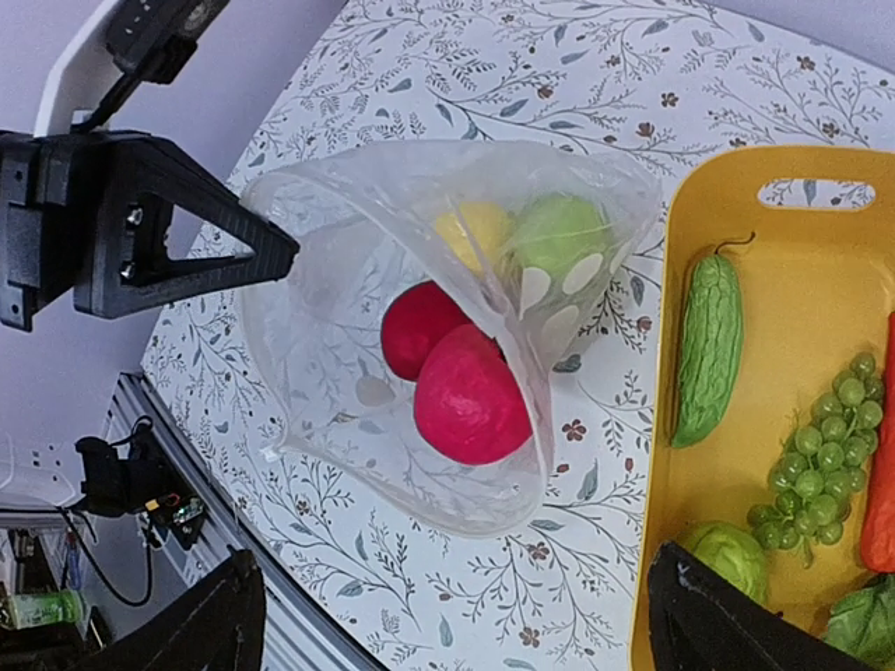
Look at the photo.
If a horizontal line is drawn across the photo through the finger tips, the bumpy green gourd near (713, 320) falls above it.
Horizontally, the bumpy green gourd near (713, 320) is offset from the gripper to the right.
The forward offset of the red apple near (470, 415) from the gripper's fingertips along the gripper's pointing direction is 13.3 centimetres.
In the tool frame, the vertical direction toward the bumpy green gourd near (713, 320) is down.
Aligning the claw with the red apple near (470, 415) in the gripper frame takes 1.0 centimetres right and 5.0 centimetres down.
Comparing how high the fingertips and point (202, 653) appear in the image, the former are higher.
